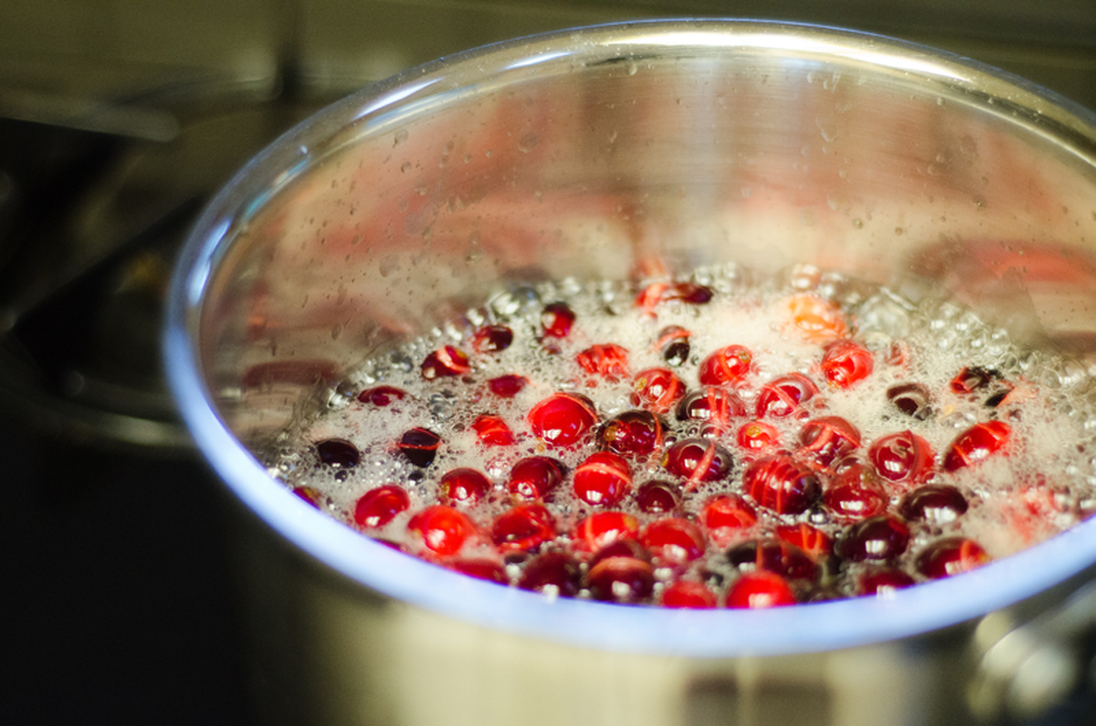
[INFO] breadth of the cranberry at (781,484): 16 millimeters
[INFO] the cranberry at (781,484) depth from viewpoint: 330 millimeters
